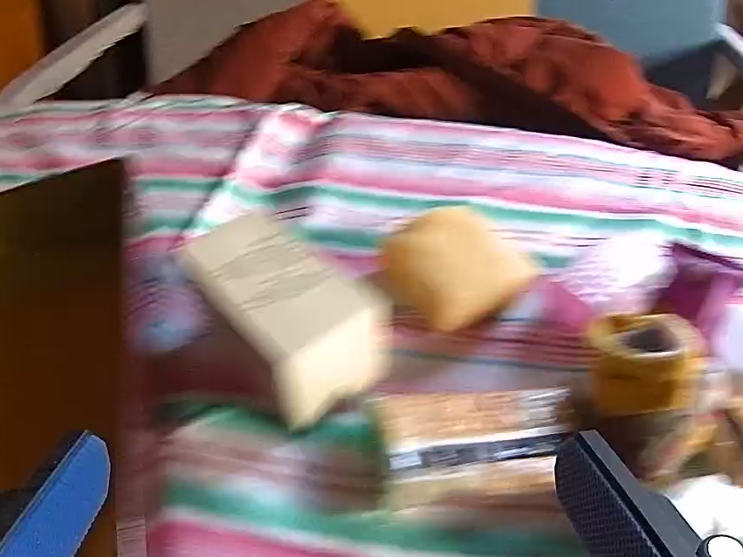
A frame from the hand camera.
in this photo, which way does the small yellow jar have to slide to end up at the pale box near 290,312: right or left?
left

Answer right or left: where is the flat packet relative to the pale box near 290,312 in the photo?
right

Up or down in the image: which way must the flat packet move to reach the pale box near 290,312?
up

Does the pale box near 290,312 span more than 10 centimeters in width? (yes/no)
no

